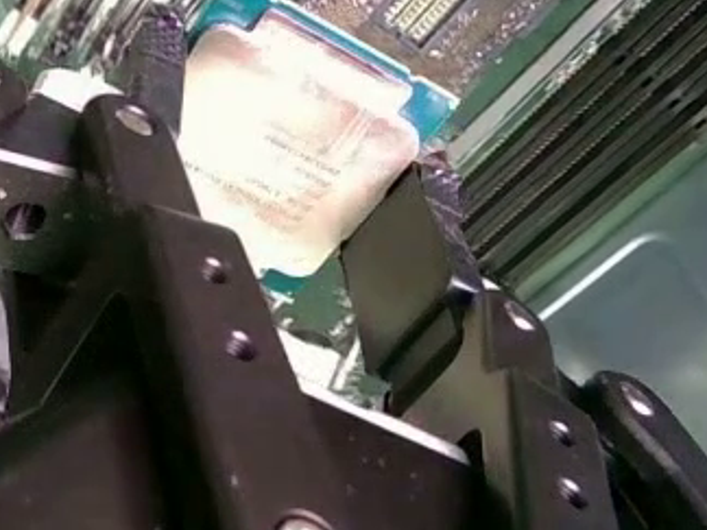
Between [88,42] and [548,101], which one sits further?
[548,101]

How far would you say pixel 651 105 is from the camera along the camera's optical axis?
0.234 metres

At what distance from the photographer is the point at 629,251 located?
257 millimetres

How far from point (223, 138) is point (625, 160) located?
13.9 centimetres

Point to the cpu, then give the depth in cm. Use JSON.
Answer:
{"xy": [271, 173], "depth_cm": 14.8}

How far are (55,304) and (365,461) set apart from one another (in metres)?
0.044

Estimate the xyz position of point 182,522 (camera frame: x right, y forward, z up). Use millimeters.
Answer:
(-13, 66, -19)

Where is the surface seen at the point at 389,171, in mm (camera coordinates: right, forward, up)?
(6, 151, 16)

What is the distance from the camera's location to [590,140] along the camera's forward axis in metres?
0.240

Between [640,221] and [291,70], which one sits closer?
[291,70]

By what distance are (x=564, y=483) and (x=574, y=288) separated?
7.12 inches

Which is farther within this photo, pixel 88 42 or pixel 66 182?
pixel 88 42

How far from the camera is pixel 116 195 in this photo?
0.091m

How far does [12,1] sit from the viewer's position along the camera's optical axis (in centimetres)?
20.2

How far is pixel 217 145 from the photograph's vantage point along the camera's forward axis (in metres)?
0.142

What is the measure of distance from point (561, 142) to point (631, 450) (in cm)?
13.9

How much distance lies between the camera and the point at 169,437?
0.230 ft

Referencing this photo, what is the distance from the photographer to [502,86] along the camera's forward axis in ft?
0.744
